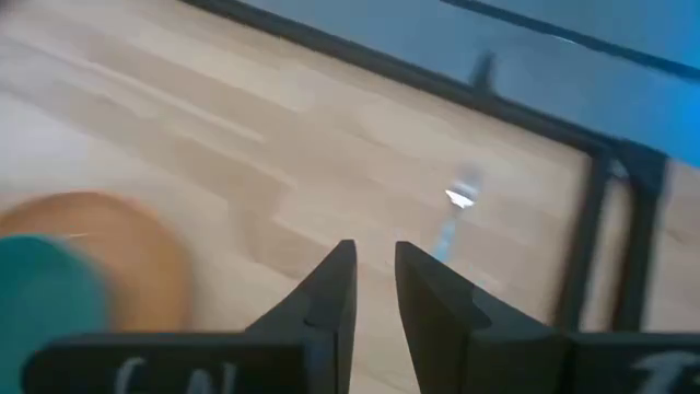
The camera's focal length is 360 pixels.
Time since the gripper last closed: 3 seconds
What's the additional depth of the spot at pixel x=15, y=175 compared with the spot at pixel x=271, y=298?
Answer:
0.06 m
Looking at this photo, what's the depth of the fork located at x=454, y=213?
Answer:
0.41 m
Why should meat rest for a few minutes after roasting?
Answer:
Resting helps the meat keep its juices when it is cut.
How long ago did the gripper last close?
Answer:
The gripper last closed 3 seconds ago.
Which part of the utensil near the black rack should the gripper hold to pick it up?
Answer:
Its light blue handle
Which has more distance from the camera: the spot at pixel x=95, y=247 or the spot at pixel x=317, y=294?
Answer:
The spot at pixel x=95, y=247
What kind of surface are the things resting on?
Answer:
A light wooden tabletop
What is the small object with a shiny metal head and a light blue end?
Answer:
It looks like a fork.
